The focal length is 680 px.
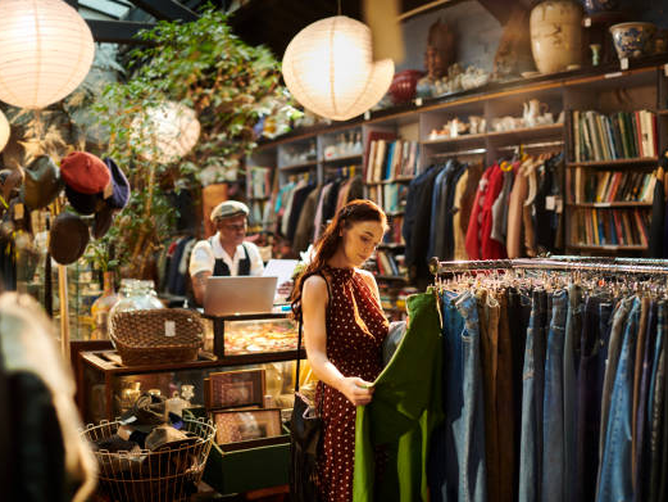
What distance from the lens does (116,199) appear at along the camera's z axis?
9.57 ft

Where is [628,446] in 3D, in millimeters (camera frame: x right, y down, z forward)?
(724, 479, 1681)

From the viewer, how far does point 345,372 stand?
2262 mm

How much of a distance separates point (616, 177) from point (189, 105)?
136 inches

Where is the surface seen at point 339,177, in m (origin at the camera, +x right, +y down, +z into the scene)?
(0.05, -0.76, 7.04)

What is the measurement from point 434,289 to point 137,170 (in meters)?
4.18

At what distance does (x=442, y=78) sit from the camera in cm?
600

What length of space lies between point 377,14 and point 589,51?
5.90ft

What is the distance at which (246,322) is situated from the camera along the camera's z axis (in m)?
3.15

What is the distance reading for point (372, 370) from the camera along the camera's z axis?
2.31 meters

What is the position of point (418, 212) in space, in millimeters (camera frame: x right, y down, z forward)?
(710, -323, 5726)

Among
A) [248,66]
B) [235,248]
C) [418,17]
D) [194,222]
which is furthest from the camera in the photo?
[194,222]

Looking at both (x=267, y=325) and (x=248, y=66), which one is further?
(x=248, y=66)

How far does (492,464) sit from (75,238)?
187cm

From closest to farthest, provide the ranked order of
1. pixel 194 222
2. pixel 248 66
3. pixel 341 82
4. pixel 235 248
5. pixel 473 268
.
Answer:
pixel 473 268 → pixel 341 82 → pixel 235 248 → pixel 248 66 → pixel 194 222

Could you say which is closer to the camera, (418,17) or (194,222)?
(418,17)

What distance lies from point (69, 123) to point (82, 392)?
7.26 metres

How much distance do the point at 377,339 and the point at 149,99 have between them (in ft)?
13.3

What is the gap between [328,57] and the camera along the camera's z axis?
3.14 m

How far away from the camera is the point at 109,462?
2.46 m

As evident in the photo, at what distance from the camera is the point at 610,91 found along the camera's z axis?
200 inches

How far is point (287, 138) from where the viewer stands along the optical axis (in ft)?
25.6

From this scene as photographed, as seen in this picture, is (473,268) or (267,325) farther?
(267,325)
